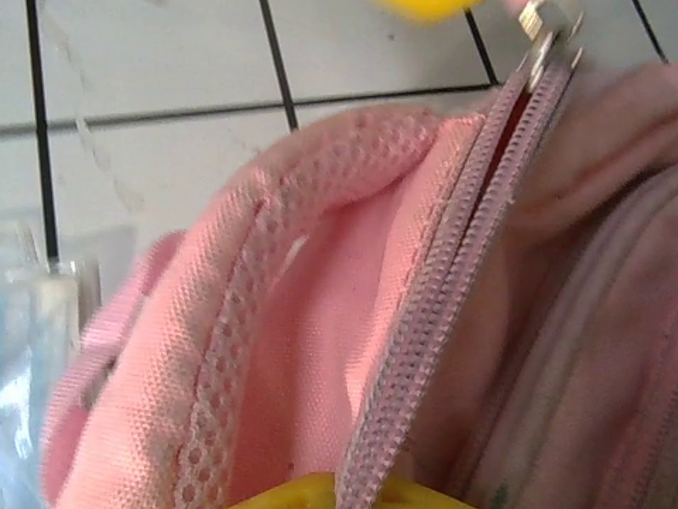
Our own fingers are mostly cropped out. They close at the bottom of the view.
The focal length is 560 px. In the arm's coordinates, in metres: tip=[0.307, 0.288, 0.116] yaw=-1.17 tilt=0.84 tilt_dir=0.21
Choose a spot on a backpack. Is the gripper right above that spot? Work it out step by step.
Backpack: at (408, 267)
Where the gripper would land: (278, 505)
Gap right in the image ~ 0.007 m
Gap up in the image ~ 0.035 m
Image right, in the arm's axes = (cos(yaw), sin(yaw)) = (cos(-1.17), sin(-1.17)) = (0.390, -0.921)
Image up, in the arm's axes = (-sin(yaw), cos(yaw)) = (0.921, 0.390)
Move = gap right * image right + gap up * image up = 0.007 * (0.390, -0.921) + 0.035 * (0.921, 0.390) = (0.035, 0.007) m
New position = tip + move = (0.307, 0.288) + (0.035, 0.007) = (0.342, 0.295) m
Distance to move = sqrt(0.035**2 + 0.007**2) = 0.036 m
Lined up (within 0.02 m)? 0.036 >= 0.02, so no
